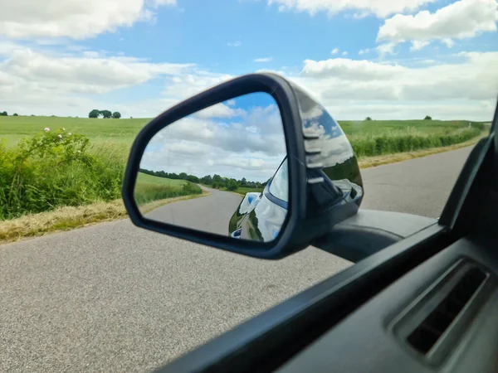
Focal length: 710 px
In camera coordinates, the side mirror at <244, 170> has a depth of 76.1 centimetres.
From the image, the width of the mirror glass at <219, 170> is estimated at 17.4 centimetres.
The physical width of the side mirror at <244, 170> comes out to 25.2 centimetres.
